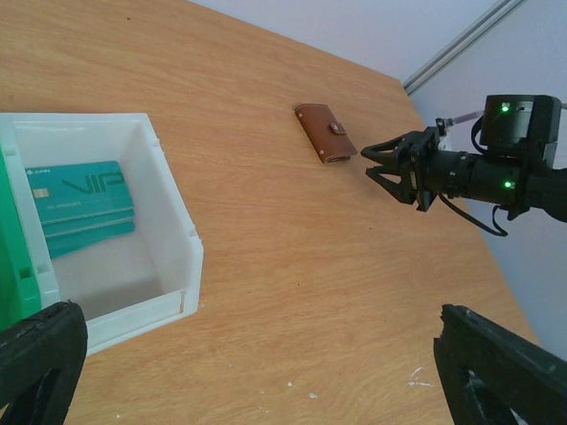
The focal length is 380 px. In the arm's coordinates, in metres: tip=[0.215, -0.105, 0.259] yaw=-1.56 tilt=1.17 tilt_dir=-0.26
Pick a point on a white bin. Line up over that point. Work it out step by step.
White bin: at (133, 281)
Spot straight below the gripper: (72, 412)
Error right in the picture ≈ 0.022 m
Error up in the picture ≈ 0.106 m
Picture right, in the arm's axes = (cos(yaw), sin(yaw)) = (cos(-1.56), sin(-1.56)) = (0.011, -1.000)
Picture up, in the arm's axes = (-sin(yaw), cos(yaw)) = (1.000, 0.011)
Move = error right · picture right + error up · picture up = 0.022 · (0.011, -1.000) + 0.106 · (1.000, 0.011) = (0.106, -0.021) m
Goal = tip + move = (0.215, -0.105) + (0.106, -0.021) = (0.321, -0.126) m
Length of the move = √(0.106² + (-0.021)²) = 0.108 m
Already lined up (within 0.02 m)? 0.108 ≥ 0.02, so no
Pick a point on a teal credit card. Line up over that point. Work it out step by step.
Teal credit card: at (76, 190)
Spot straight below the gripper: (72, 412)
Error right in the picture ≈ -0.050 m
Error up in the picture ≈ 0.170 m
Picture right, in the arm's axes = (cos(yaw), sin(yaw)) = (cos(-1.56), sin(-1.56)) = (0.011, -1.000)
Picture up, in the arm's axes = (-sin(yaw), cos(yaw)) = (1.000, 0.011)
Move = error right · picture right + error up · picture up = -0.050 · (0.011, -1.000) + 0.170 · (1.000, 0.011) = (0.169, 0.052) m
Goal = tip + move = (0.215, -0.105) + (0.169, 0.052) = (0.384, -0.053) m
Length of the move = √(0.169² + 0.052²) = 0.177 m
Already lined up (within 0.02 m)? 0.177 ≥ 0.02, so no
